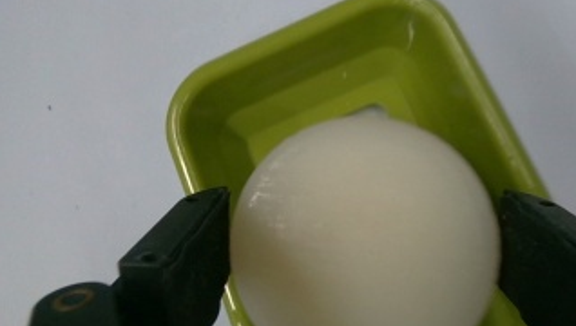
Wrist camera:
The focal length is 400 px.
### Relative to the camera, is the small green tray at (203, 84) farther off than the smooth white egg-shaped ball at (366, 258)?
yes

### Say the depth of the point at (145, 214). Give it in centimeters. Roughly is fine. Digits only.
16

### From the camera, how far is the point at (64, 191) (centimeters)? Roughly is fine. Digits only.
17

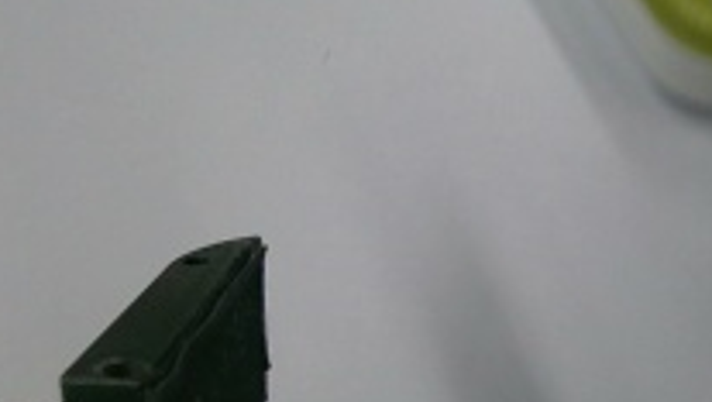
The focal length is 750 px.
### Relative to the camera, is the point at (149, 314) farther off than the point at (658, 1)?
no

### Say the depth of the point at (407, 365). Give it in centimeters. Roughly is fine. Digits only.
18

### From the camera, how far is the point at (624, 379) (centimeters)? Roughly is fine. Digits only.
16

